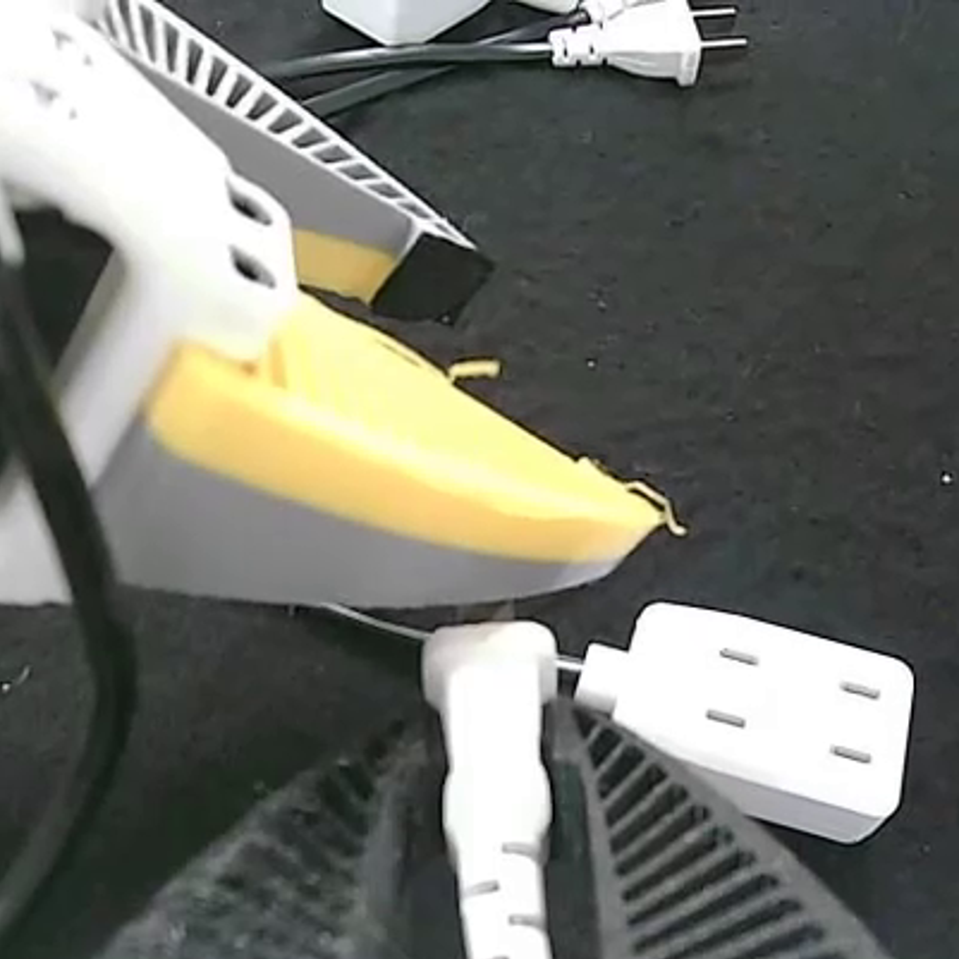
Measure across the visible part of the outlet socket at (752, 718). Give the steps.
Physical span ≈ 5.6 cm
Edges: (583, 672), (908, 761)
Span in pixels = √((908 - 583)² + (761 - 672)²) = 337 px
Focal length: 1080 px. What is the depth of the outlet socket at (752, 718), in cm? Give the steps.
Distance from the camera = focal length × physical span / span in pixels = 1080 × 5.6 / 337 = 17.9 cm
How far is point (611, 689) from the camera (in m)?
0.186
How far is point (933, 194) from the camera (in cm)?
27.5
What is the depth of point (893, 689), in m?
0.186
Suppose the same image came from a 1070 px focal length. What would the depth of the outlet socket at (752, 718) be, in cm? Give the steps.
Distance from the camera = focal length × physical span / span in pixels = 1070 × 5.6 / 337 = 17.8 cm
